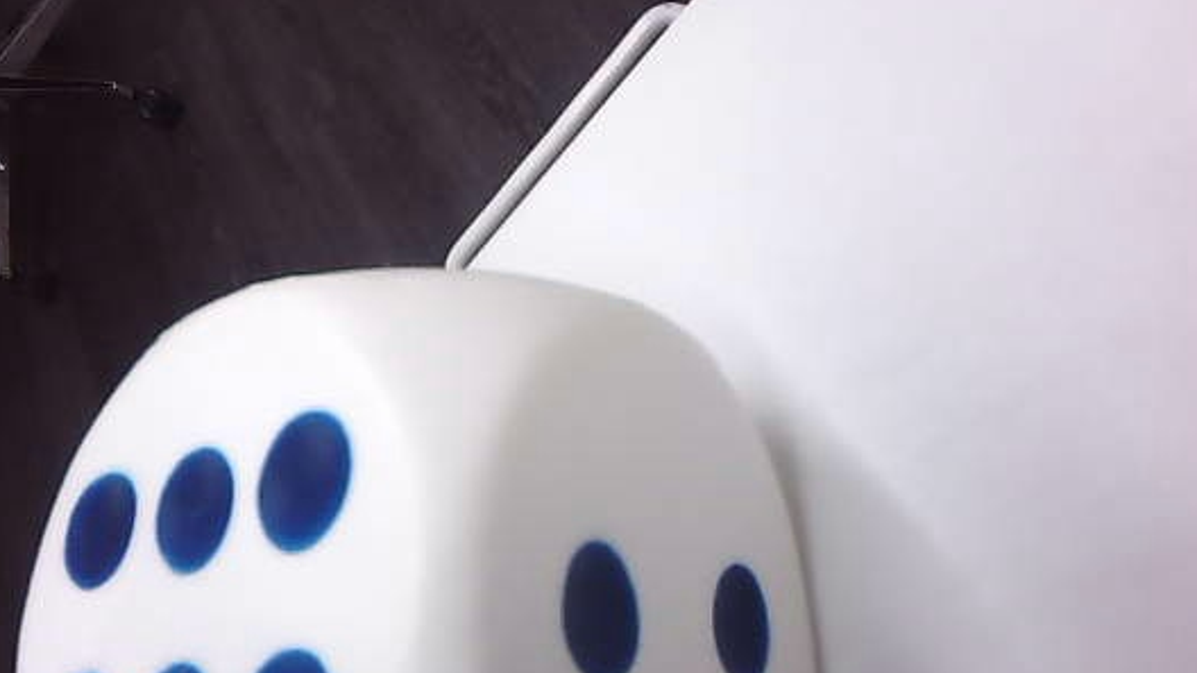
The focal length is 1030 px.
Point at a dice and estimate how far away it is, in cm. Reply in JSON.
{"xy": [416, 608], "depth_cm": 10.1}
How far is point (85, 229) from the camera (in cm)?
180.1
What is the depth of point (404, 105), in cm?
133.4
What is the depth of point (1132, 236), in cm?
14.4
